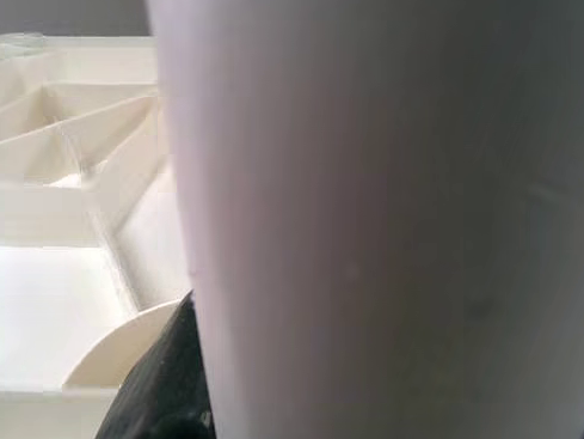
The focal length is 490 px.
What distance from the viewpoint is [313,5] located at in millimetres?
42

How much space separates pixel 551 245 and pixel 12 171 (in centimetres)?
27.8

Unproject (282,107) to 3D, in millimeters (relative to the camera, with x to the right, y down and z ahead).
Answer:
(-1, -10, 45)

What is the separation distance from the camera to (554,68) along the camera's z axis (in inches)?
1.63

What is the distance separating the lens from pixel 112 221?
23.0cm

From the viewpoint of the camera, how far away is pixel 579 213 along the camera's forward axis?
0.048 m

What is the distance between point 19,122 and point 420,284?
1.066 feet

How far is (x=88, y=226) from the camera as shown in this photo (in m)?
0.228

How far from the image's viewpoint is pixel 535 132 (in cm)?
4.3

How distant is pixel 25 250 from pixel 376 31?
0.720 feet

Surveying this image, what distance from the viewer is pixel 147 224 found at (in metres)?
0.227

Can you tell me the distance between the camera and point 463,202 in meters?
0.046

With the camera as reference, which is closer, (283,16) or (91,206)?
(283,16)

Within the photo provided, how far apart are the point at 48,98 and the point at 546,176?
0.361 metres

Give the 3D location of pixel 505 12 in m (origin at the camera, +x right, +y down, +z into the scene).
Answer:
(0.018, -0.017, 0.040)

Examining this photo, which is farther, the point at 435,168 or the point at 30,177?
the point at 30,177

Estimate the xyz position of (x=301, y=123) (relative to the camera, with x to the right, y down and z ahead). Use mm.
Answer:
(1, -9, 45)

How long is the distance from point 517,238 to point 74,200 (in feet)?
0.779

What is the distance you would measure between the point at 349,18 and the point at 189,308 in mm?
45

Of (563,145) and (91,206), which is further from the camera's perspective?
(91,206)

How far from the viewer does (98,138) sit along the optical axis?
0.304 meters
